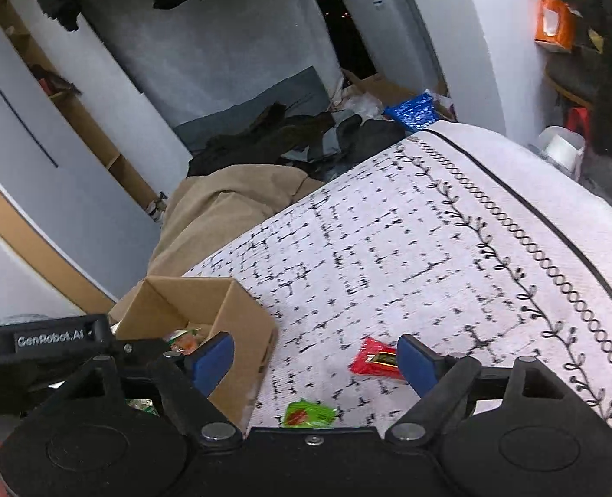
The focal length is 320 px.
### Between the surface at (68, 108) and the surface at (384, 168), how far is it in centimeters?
174.2

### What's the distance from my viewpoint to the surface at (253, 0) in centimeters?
136.7

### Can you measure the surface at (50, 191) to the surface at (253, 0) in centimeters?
139.5

